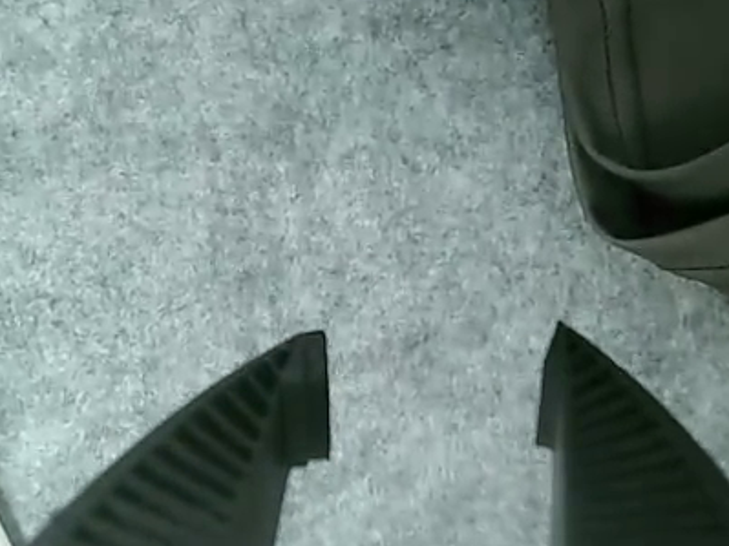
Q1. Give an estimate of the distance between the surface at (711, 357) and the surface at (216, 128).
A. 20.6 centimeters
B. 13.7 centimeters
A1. B. 13.7 centimeters

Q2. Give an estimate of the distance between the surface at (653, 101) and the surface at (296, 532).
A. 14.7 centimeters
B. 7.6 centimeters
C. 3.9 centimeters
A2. A. 14.7 centimeters

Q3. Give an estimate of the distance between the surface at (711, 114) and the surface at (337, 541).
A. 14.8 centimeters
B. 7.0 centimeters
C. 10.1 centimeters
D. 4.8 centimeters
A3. A. 14.8 centimeters

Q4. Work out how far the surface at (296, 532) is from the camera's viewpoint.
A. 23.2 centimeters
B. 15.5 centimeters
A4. A. 23.2 centimeters

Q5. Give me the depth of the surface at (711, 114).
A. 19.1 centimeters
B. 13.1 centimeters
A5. A. 19.1 centimeters

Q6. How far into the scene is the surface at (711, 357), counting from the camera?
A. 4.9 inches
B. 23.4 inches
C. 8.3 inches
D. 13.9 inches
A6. C. 8.3 inches

